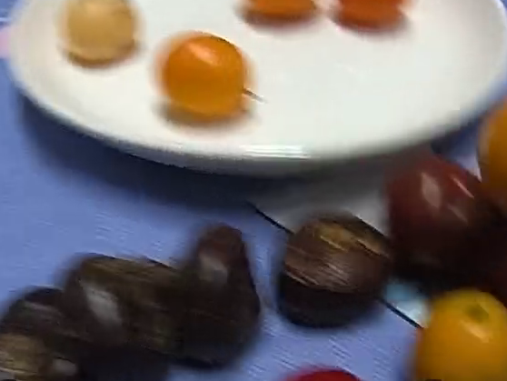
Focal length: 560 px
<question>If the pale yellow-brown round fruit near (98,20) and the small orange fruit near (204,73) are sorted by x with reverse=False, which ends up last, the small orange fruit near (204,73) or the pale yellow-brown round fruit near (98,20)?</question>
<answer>The small orange fruit.</answer>
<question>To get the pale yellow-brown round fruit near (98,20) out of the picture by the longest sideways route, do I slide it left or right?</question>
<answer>Right.</answer>
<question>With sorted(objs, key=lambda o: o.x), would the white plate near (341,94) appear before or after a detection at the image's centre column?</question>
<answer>After.</answer>
